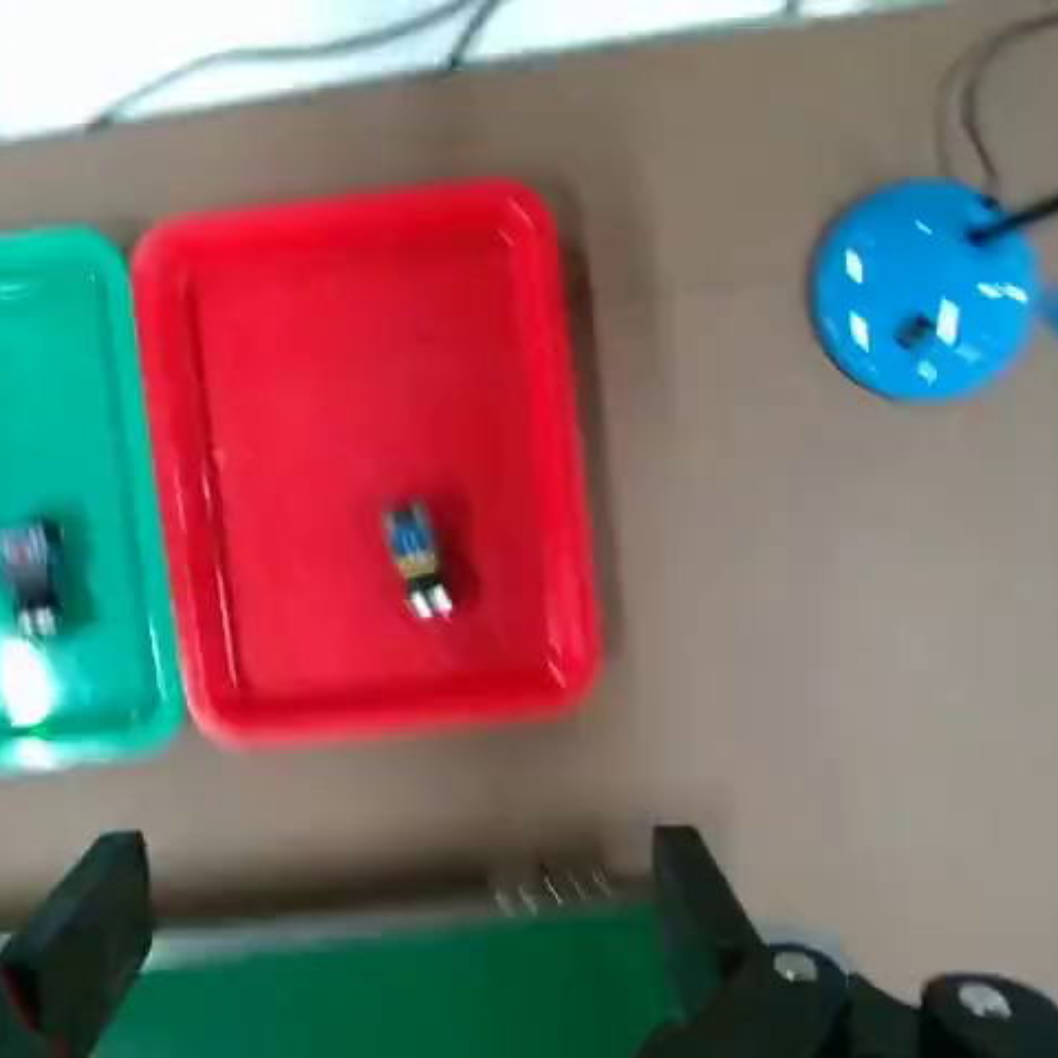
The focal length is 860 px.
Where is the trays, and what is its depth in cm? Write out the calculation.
Location: (552, 439)
Opposite edges: (337, 196), (400, 730)
Size in pixels = √((400 - 337)² + (730 - 196)²) = 538 px
Actual size ≈ 33.4 cm
Depth = focal length · actual size / size in pixels = 860 · 33.4 / 538 = 53.4 cm
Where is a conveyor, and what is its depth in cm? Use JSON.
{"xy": [411, 981], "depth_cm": 50.6}
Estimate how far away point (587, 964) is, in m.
0.504
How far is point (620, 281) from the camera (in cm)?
55.2
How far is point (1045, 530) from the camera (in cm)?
55.5
